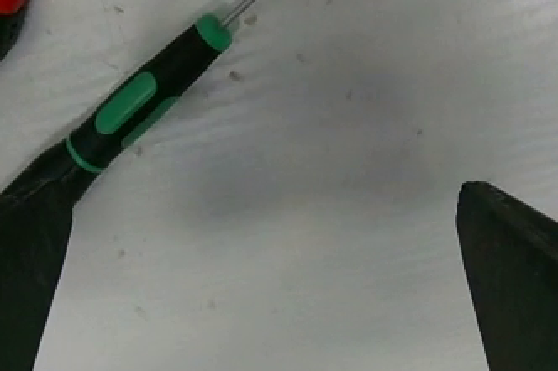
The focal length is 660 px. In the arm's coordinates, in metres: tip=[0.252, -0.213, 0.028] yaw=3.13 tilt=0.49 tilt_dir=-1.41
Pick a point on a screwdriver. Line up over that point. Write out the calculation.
Screwdriver: at (142, 101)
Going straight down, the gripper lands at: (274, 143)
Offset right in the image ≈ -0.031 m
Offset up in the image ≈ 0.016 m
Image right, in the arm's axes = (cos(yaw), sin(yaw)) = (cos(3.13), sin(3.13)) = (-1.000, 0.012)
Image up, in the arm's axes = (-sin(yaw), cos(yaw)) = (-0.012, -1.000)
Move = offset right * image right + offset up * image up = -0.031 * (-1.000, 0.012) + 0.016 * (-0.012, -1.000) = (0.031, -0.016) m
New position = tip + move = (0.252, -0.213) + (0.031, -0.016) = (0.283, -0.229) m
Length of the move = sqrt(0.031^2 + (-0.016)^2) = 0.035 m
Lined up already (within 0.02 m)? 0.035 >= 0.02, so no
